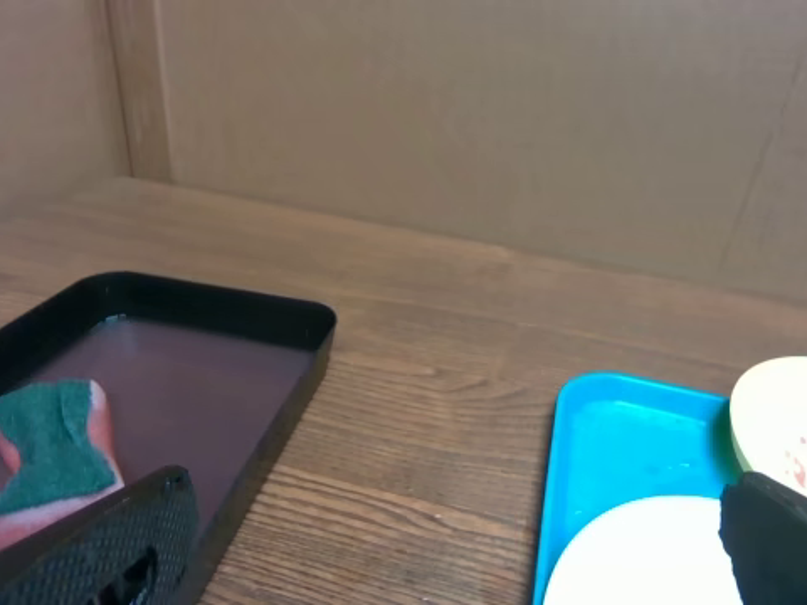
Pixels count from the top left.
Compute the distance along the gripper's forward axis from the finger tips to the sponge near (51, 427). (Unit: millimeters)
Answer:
149 millimeters.
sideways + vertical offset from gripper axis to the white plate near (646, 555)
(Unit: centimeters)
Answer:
9.6 centimeters right; 16.9 centimeters down.
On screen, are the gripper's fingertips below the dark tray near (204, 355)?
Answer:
Yes.
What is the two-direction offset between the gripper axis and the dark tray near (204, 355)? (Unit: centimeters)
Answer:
18.2 centimeters left; 12.9 centimeters down.
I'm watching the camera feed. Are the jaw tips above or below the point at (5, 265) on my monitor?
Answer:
Below.
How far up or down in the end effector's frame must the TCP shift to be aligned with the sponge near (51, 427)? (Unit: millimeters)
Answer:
106 millimeters down.
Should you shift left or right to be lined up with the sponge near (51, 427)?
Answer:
Left.
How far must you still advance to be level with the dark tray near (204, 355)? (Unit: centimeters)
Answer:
25.7 centimeters.
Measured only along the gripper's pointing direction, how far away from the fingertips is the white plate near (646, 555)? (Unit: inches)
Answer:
4.9 inches.
